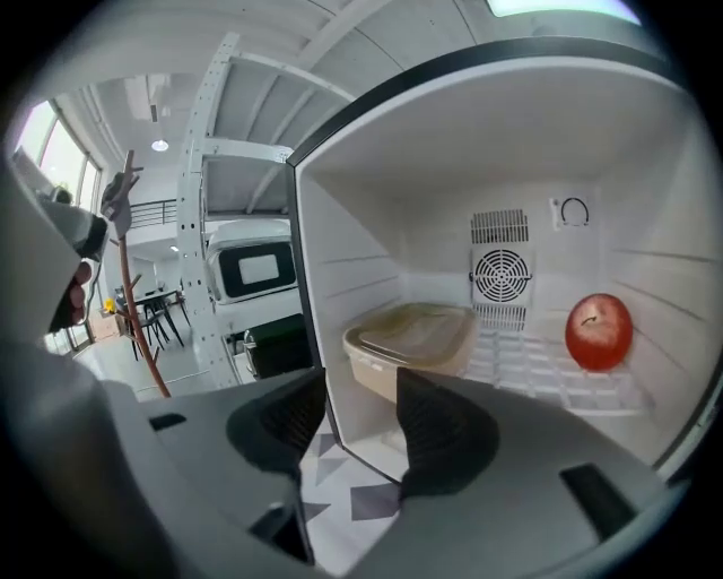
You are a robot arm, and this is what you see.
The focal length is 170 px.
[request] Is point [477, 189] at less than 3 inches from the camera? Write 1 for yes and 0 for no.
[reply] 0
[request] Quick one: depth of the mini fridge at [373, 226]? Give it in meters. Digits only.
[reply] 0.254
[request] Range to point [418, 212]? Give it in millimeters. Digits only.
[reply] 284
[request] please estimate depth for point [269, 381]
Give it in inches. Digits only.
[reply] 2.6
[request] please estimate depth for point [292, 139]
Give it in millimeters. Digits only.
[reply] 780
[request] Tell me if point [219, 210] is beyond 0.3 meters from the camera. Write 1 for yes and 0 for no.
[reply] 1
